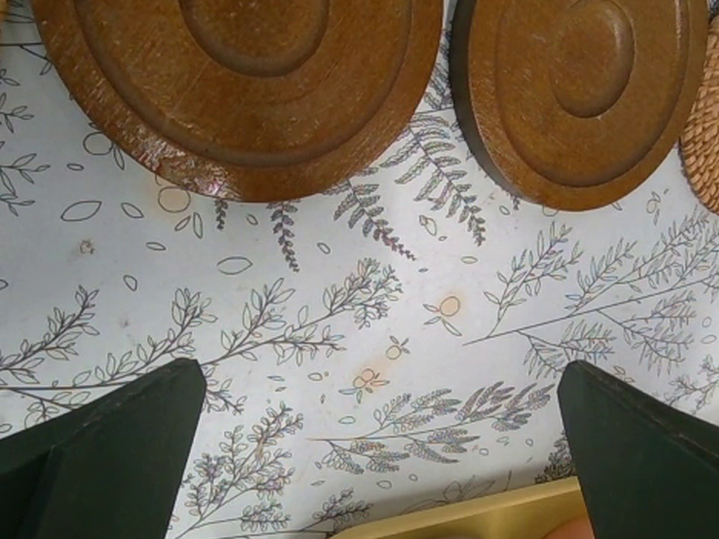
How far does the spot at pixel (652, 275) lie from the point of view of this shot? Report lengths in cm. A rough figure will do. 26
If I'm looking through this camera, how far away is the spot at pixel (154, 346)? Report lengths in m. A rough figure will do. 0.19
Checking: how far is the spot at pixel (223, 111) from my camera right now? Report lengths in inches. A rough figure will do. 7
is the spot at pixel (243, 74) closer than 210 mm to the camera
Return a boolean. True
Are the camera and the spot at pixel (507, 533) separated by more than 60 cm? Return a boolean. False
